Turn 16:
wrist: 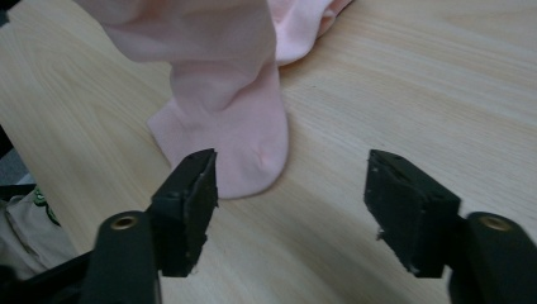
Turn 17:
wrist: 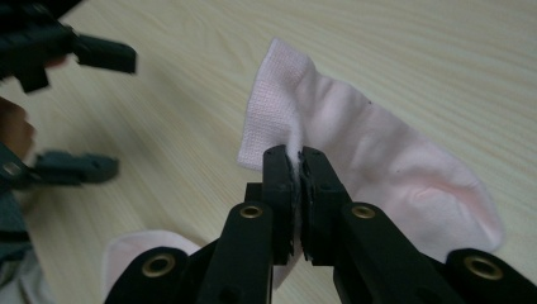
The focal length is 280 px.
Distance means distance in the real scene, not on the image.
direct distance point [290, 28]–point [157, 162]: 0.18m
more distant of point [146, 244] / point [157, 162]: Point [157, 162]
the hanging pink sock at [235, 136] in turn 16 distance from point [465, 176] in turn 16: 0.12m
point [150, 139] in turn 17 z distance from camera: 0.25m
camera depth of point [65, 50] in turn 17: 0.19m
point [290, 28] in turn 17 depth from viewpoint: 0.27m
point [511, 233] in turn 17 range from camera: 0.16m
